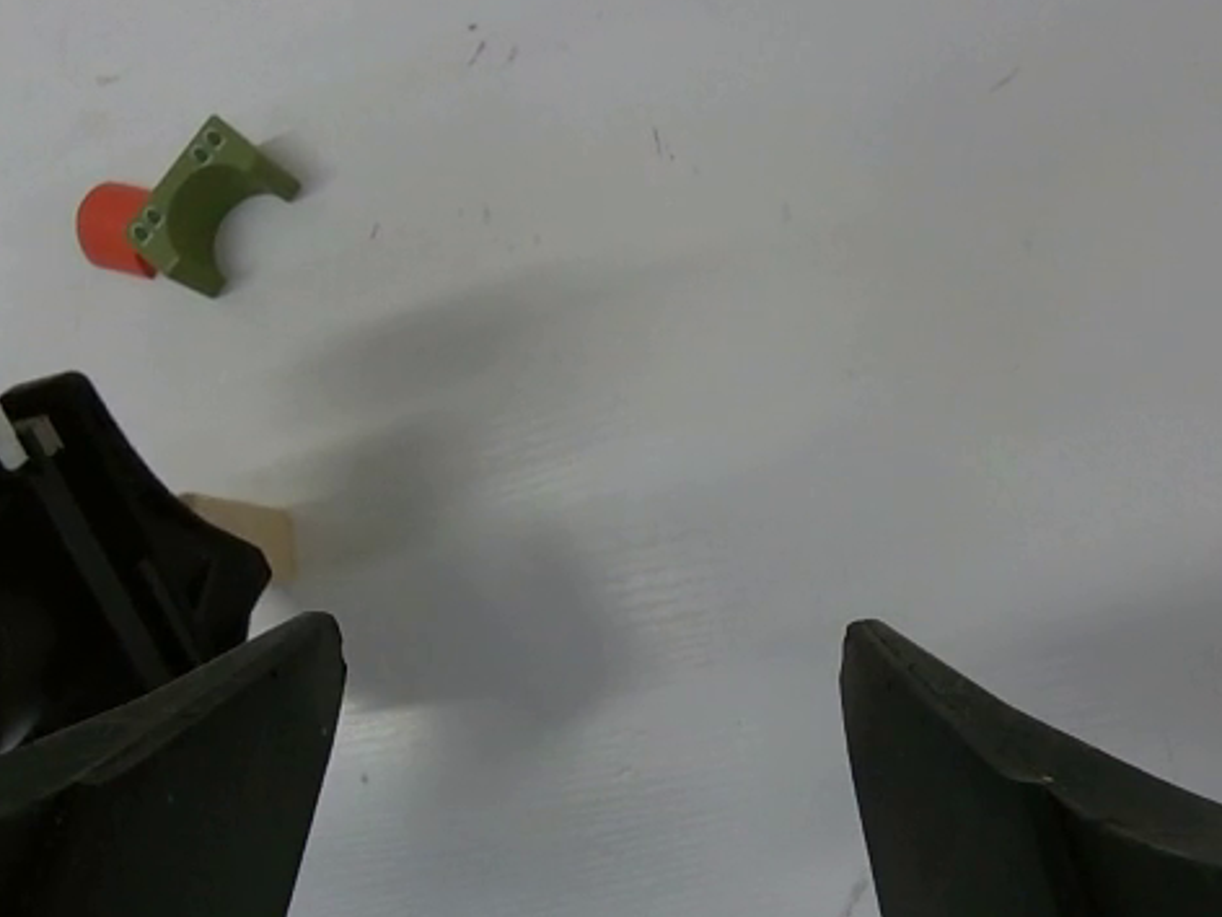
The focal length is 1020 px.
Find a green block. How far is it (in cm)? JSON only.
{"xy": [221, 169], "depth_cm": 38.8}
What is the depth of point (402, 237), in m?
0.396
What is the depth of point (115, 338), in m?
0.420
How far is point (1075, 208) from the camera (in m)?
0.341
